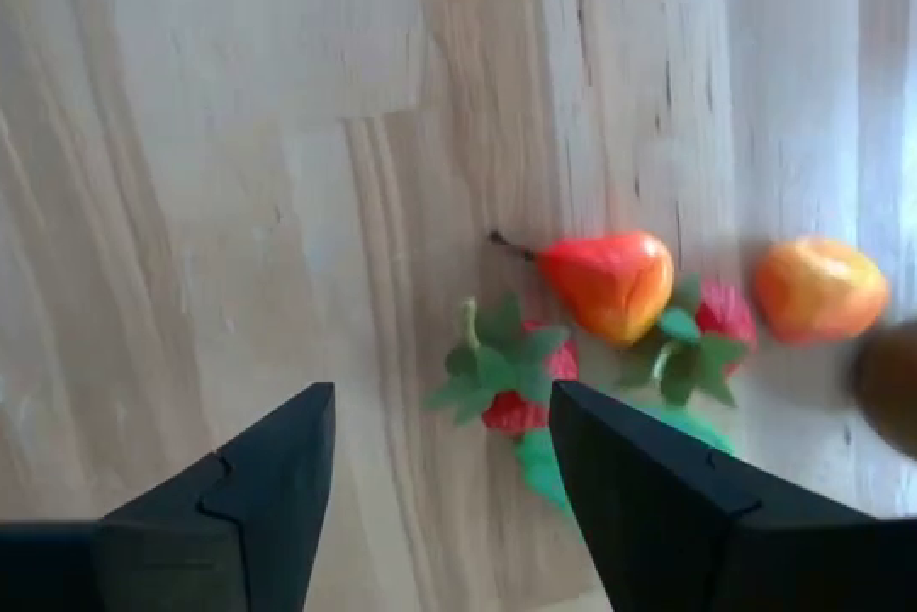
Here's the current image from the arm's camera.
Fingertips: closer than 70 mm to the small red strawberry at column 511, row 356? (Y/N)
Y
